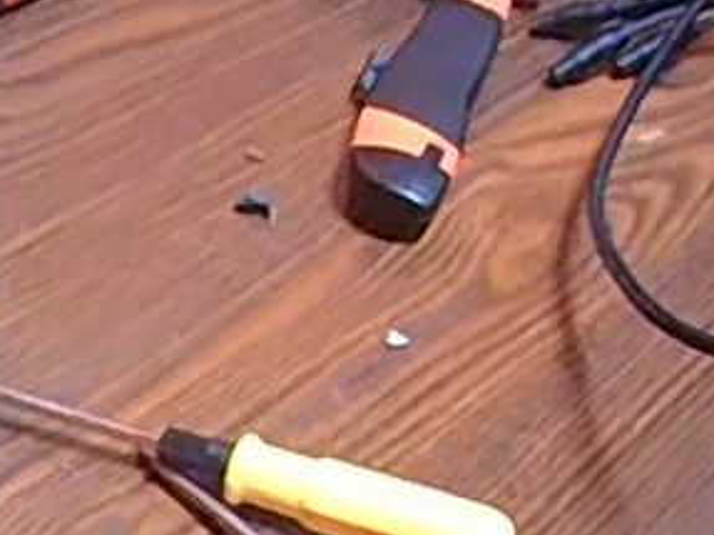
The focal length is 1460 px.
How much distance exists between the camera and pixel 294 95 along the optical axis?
0.56 meters

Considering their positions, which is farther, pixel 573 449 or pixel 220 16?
pixel 220 16

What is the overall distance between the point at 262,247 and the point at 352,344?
0.168 feet

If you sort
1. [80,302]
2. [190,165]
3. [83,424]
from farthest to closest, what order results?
[190,165], [80,302], [83,424]

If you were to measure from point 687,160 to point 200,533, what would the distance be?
0.754 feet

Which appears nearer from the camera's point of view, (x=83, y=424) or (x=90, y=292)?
(x=83, y=424)

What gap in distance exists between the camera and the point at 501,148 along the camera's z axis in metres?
0.54

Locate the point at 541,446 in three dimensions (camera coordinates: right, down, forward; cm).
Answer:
(5.5, 5.4, 44.3)

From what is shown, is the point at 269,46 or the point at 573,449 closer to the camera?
the point at 573,449

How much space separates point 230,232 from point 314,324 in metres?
0.05

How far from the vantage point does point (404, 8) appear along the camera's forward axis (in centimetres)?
58.9

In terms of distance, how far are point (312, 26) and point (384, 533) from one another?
249 mm

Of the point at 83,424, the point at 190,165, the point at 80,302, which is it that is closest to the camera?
the point at 83,424

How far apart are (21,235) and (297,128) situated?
0.11 meters

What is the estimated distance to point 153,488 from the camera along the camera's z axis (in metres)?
0.42

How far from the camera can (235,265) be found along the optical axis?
48.8 cm

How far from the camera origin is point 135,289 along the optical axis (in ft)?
1.57

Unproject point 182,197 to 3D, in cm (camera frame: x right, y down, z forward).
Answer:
(-6.2, -2.5, 51.4)

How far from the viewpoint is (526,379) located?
1.505ft

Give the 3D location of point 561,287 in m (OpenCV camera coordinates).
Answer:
(0.068, 0.007, 0.490)

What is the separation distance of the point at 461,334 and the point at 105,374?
0.374 feet

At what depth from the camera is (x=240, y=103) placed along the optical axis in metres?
0.55

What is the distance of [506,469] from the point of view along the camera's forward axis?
43.7cm
